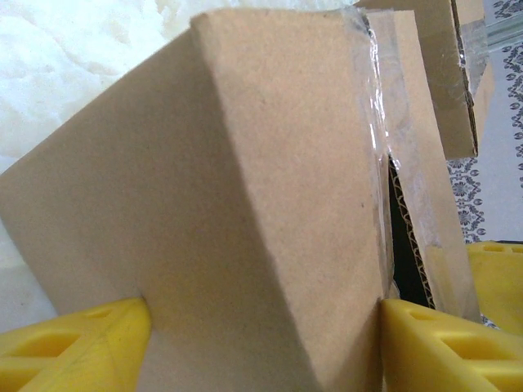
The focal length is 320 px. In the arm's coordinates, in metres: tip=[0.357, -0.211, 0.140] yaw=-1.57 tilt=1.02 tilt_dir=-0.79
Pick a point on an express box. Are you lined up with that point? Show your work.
Express box: at (245, 180)
Going straight down, the gripper lands at: (258, 315)
Offset right in the image ≈ -0.034 m
Offset up in the image ≈ 0.031 m
Image right, in the arm's axes = (cos(yaw), sin(yaw)) = (cos(-1.57), sin(-1.57)) = (0.001, -1.000)
Image up, in the arm's axes = (-sin(yaw), cos(yaw)) = (1.000, 0.001)
Move = offset right · image right + offset up · image up = -0.034 · (0.001, -1.000) + 0.031 · (1.000, 0.001) = (0.031, 0.034) m
New position = tip + move = (0.357, -0.211) + (0.031, 0.034) = (0.388, -0.177) m
Distance to move = √(0.031² + 0.034²) = 0.046 m
Lined up (within 0.02 m)? 0.046 ≥ 0.02, so no
